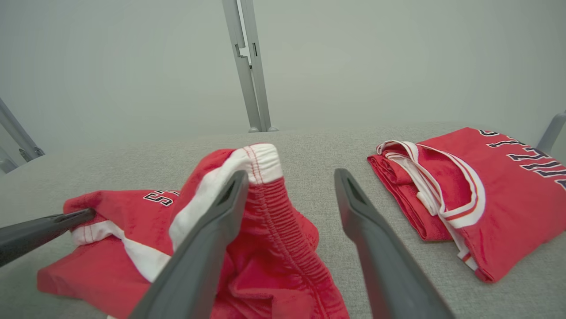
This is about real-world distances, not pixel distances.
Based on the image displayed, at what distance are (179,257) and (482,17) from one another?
800mm

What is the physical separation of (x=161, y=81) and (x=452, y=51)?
865mm

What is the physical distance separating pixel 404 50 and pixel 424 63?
2.73 inches

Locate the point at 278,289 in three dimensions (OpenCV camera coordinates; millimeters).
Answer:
(-3, 80, 132)

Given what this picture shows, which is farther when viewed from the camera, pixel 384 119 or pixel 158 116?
pixel 158 116

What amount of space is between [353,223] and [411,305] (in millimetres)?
33

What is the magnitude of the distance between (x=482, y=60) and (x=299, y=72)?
501 mm

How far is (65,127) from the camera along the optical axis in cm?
84.0

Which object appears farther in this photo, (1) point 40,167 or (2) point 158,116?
(2) point 158,116

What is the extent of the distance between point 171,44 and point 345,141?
599mm

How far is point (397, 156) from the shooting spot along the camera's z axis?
284 millimetres

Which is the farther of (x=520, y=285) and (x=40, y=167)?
(x=40, y=167)

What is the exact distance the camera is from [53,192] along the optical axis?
0.339 metres

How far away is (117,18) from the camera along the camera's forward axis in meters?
0.609

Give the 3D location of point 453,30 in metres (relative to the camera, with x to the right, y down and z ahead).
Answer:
(0.442, -0.330, 0.544)

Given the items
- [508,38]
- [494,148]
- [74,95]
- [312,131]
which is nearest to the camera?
[494,148]

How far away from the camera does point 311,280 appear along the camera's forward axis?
0.131 metres

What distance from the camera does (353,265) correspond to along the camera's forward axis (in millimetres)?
195

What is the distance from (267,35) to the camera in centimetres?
59.6

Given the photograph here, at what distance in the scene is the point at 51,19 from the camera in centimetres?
61.8

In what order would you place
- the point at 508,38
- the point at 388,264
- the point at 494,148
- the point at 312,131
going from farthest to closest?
the point at 508,38 > the point at 312,131 > the point at 494,148 > the point at 388,264

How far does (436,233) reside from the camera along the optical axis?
200mm

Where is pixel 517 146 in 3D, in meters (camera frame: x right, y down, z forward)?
(0.306, -0.015, 0.271)
